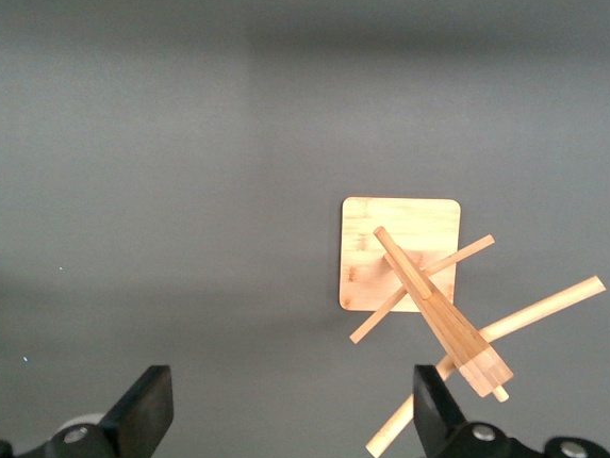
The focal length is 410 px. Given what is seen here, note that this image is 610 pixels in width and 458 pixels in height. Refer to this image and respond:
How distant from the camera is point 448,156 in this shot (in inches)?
22.38

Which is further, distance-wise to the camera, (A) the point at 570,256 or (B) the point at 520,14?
(A) the point at 570,256

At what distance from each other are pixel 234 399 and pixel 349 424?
0.18 meters

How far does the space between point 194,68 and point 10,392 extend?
1.855 ft

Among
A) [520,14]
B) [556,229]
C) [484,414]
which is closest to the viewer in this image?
[520,14]

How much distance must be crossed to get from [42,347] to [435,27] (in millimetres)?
734

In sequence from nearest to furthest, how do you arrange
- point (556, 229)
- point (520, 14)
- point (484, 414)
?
point (520, 14) < point (556, 229) < point (484, 414)

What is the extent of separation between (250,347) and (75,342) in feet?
0.88

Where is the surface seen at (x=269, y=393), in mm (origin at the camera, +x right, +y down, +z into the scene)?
(-53, 250, 623)

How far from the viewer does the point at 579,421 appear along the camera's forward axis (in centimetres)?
61.4

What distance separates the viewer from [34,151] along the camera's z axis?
586 mm

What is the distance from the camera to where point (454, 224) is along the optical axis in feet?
1.87

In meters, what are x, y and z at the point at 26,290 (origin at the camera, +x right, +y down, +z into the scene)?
(-0.415, 0.091, 0.613)

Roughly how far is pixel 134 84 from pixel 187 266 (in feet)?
0.86

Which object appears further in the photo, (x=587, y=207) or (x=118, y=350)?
(x=118, y=350)

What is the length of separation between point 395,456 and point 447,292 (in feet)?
0.90

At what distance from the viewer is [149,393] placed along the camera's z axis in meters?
0.13

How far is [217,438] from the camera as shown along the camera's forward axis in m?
0.64

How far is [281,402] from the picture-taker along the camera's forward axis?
624mm

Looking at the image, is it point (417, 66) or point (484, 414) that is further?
point (484, 414)

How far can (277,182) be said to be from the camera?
1.905ft

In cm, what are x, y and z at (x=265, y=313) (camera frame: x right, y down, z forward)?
(-5.8, 12.5, 60.6)

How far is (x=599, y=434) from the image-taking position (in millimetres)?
616
